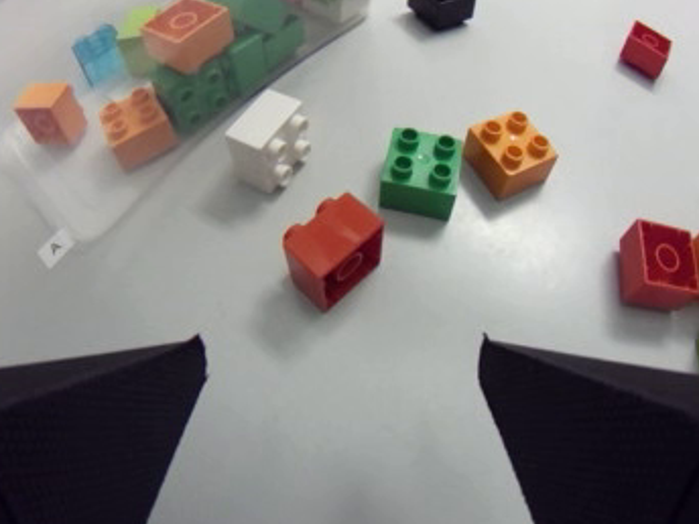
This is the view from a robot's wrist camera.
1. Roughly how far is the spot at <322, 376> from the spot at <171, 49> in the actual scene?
approx. 14.0 centimeters
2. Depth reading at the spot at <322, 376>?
approx. 16.6 centimeters
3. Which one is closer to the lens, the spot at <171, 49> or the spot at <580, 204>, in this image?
the spot at <171, 49>
